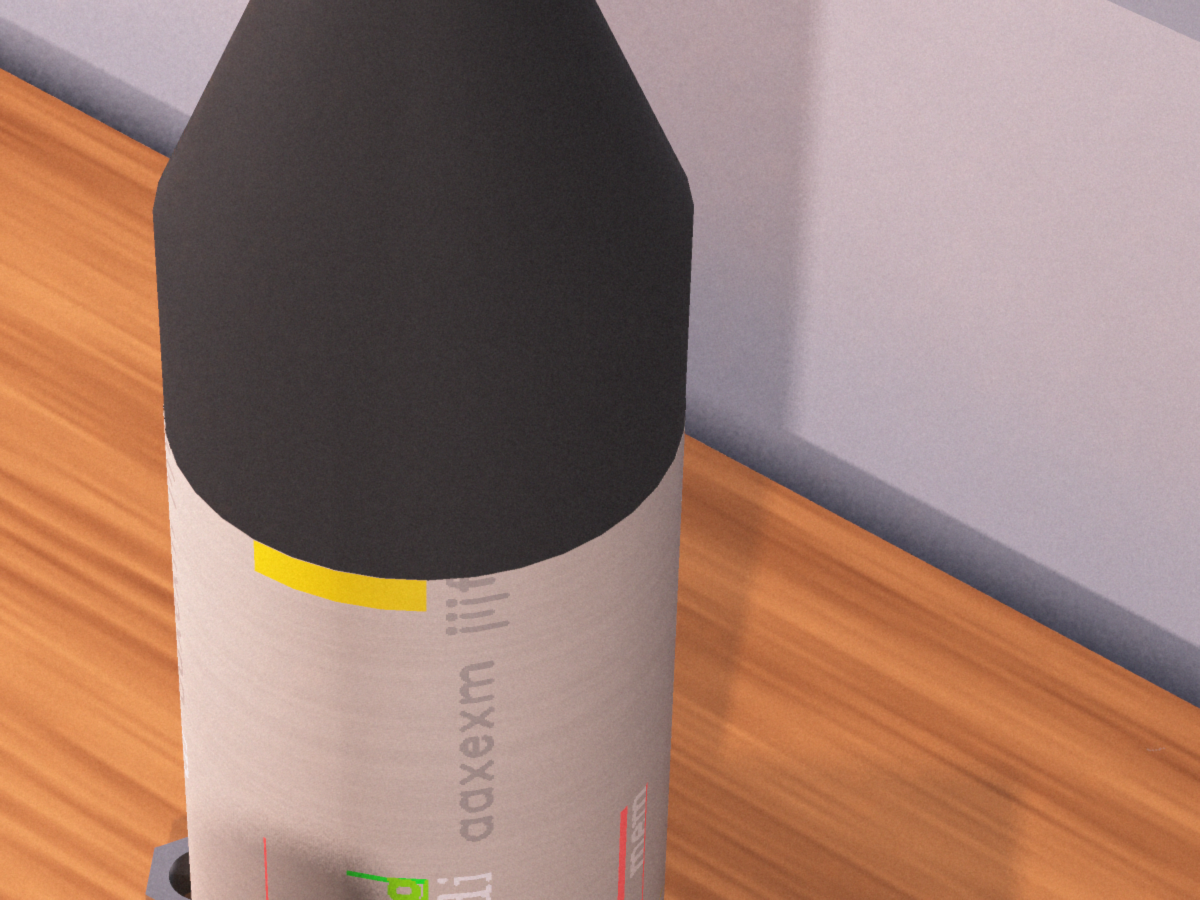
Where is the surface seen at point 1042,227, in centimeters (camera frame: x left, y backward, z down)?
(-8.3, -83.0, -4.2)

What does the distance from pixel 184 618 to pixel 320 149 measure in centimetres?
9.7

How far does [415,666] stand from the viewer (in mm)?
626

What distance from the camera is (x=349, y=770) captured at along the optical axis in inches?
25.28

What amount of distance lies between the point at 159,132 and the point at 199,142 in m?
0.395

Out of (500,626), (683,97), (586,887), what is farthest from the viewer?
(683,97)

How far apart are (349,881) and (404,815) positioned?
0.018 meters

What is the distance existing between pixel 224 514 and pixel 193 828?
3.15 inches

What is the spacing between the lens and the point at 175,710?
808 millimetres

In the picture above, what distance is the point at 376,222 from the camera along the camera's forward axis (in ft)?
1.921

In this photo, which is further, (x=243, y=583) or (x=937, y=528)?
(x=937, y=528)

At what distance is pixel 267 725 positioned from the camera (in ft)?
2.114

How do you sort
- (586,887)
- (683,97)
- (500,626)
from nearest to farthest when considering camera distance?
(500,626) < (586,887) < (683,97)

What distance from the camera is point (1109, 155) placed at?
0.809m

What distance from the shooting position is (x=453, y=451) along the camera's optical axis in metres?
0.600

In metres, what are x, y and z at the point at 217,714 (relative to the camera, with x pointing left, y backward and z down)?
(0.057, -0.654, 0.039)

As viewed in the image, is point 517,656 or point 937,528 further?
point 937,528

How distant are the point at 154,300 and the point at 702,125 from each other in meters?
0.118

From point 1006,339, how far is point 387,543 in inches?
10.48

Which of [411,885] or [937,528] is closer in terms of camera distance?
[411,885]

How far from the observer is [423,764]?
25.17 inches

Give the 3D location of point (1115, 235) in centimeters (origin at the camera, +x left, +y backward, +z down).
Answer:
(-9.6, -81.9, -4.0)

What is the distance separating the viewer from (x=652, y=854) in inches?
27.02
